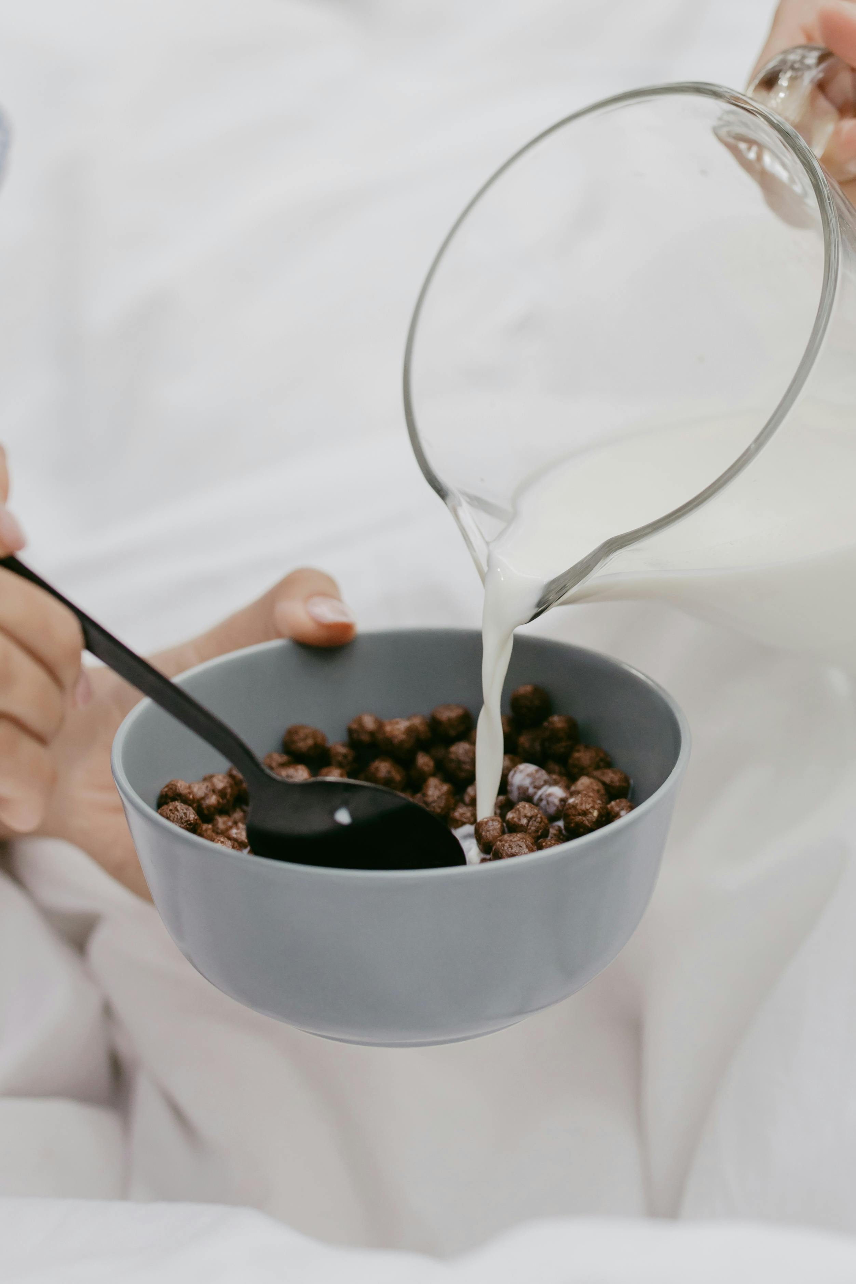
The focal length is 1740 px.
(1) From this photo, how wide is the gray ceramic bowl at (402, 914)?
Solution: 139 mm
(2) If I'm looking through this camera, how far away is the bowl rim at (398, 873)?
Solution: 435 mm
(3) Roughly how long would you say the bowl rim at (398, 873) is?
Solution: 145 mm
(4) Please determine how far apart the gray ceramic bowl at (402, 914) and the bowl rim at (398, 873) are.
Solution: 12 mm
